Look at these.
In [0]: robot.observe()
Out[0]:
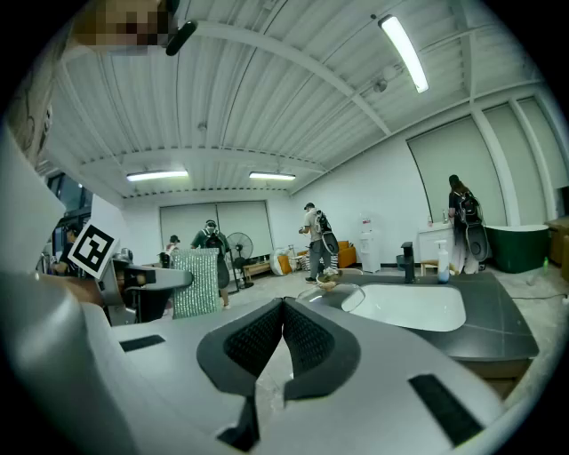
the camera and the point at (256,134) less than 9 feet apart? Yes.
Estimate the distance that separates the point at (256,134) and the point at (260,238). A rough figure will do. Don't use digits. Eleven feet.
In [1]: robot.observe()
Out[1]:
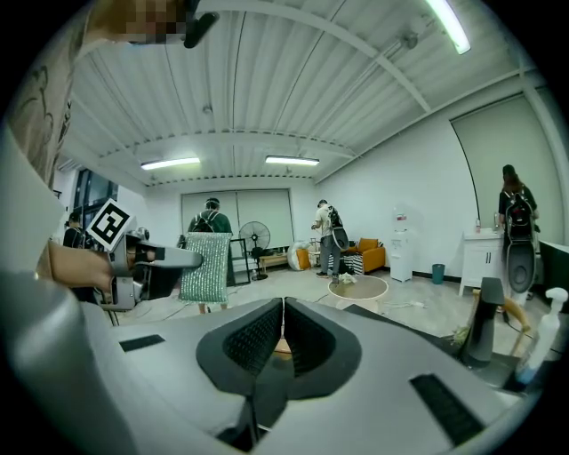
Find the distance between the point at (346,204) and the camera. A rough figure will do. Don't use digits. Twelve feet.
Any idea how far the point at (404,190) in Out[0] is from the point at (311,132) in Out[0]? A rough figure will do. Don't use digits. Seven feet.
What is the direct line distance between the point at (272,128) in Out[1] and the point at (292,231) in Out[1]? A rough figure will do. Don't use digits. Ten feet.
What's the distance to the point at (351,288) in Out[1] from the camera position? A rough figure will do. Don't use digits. Four feet.
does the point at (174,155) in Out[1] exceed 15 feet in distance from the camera No.
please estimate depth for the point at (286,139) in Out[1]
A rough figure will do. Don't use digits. Seven feet.
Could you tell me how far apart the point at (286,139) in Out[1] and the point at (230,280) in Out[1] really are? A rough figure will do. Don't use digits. Eleven feet.
